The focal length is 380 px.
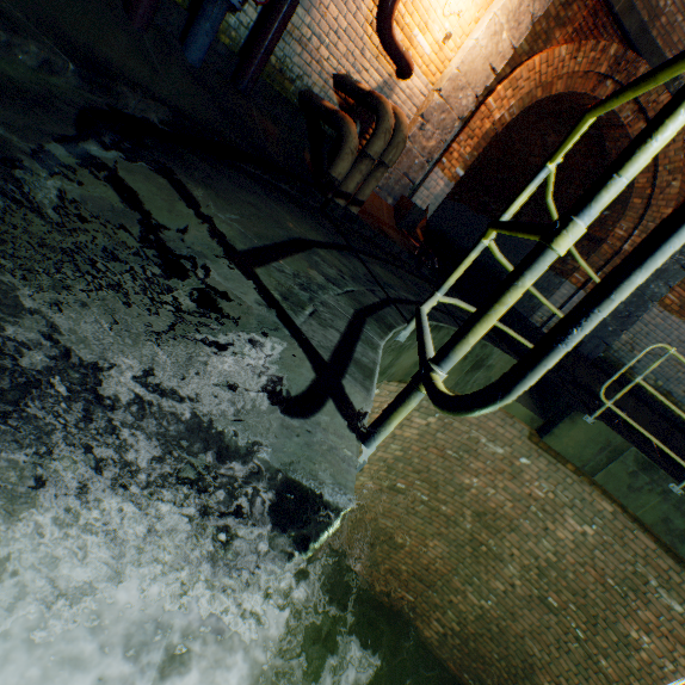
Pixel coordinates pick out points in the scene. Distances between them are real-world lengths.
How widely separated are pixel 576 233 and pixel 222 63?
4330mm

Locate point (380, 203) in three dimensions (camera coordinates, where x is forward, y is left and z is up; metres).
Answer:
(6.11, -0.61, 2.26)

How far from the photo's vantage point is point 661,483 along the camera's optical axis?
5.13 metres

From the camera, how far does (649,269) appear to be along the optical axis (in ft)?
2.02

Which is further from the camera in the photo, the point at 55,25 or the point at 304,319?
the point at 55,25

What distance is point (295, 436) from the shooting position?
985 mm

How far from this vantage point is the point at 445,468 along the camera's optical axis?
5.94 m

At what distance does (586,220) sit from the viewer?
83 cm

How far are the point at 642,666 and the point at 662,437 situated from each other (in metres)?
3.86

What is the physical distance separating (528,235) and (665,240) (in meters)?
0.46

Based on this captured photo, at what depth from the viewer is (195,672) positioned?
26.3 feet

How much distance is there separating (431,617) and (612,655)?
2710mm

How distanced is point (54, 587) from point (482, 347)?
4.00m

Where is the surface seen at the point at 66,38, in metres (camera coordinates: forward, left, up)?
(2.04, 1.50, 1.65)

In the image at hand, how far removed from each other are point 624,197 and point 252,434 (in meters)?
9.09

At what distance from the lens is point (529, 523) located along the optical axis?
612cm

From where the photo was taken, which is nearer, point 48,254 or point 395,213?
point 48,254

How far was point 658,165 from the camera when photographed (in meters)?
6.79

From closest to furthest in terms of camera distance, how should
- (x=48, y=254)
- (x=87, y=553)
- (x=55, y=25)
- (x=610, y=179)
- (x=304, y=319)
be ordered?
(x=610, y=179) < (x=87, y=553) < (x=48, y=254) < (x=304, y=319) < (x=55, y=25)

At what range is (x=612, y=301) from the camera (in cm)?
64

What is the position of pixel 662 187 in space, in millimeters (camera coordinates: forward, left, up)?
(6911, -5923, 2868)

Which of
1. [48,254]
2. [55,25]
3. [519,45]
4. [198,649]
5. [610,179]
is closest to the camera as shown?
[610,179]

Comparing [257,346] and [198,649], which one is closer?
[257,346]
